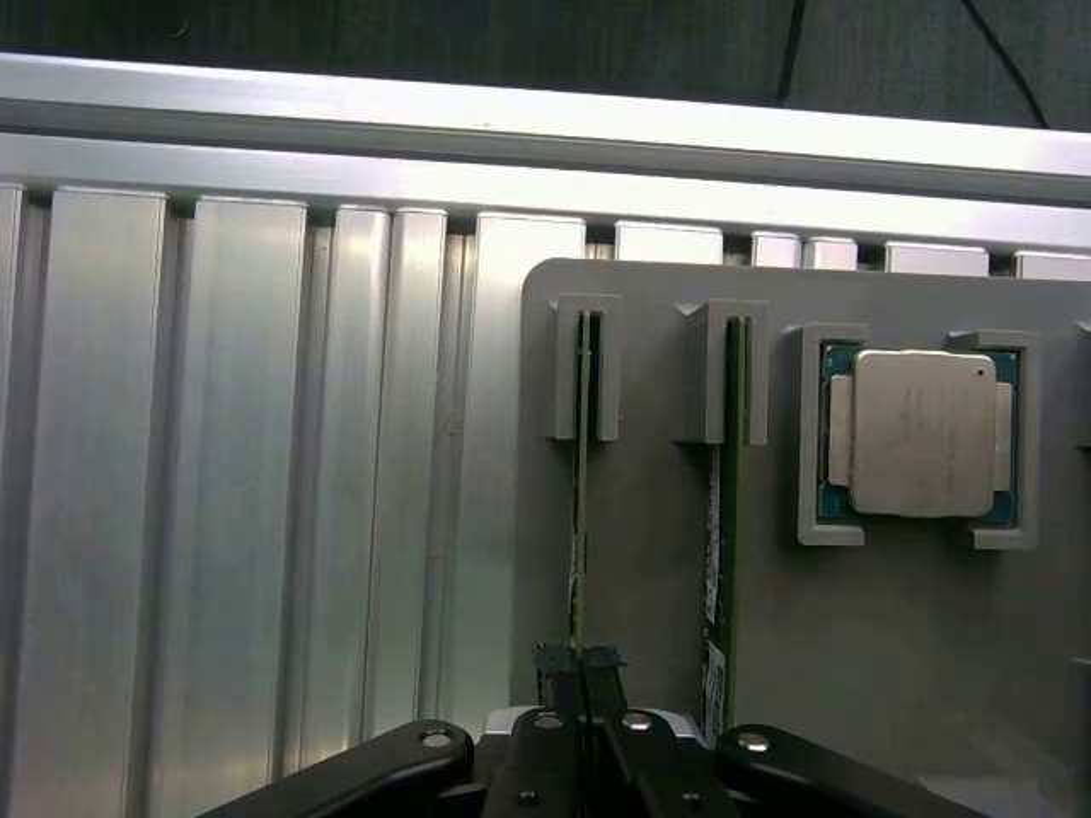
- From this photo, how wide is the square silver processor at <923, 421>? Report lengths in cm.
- Looks like 3.9 cm.
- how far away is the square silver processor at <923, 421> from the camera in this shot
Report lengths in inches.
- Roughly 6.8 in.
